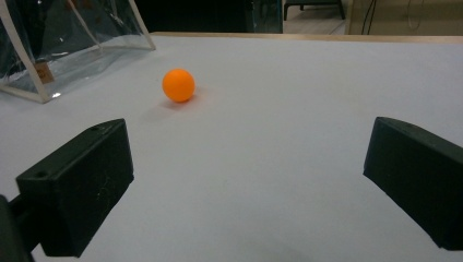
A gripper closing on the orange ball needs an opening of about 3.9 centimetres.
